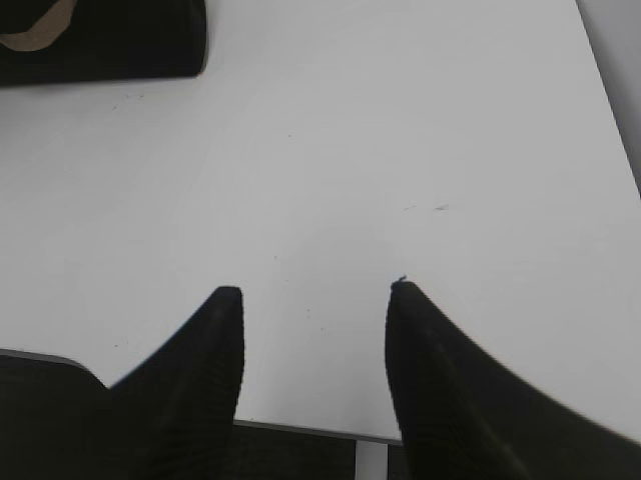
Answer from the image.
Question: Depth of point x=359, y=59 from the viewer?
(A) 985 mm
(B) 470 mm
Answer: B

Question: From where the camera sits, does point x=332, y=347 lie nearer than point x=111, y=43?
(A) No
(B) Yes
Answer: B

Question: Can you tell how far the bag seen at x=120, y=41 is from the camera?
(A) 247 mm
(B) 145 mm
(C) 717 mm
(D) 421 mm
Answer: D

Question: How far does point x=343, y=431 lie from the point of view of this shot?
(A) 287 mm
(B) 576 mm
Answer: A

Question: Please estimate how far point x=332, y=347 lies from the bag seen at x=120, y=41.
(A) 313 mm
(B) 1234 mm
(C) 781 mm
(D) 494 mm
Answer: A

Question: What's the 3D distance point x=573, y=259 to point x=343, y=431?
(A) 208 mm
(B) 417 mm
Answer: A

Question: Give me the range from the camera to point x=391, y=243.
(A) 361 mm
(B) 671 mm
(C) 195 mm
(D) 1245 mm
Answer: A

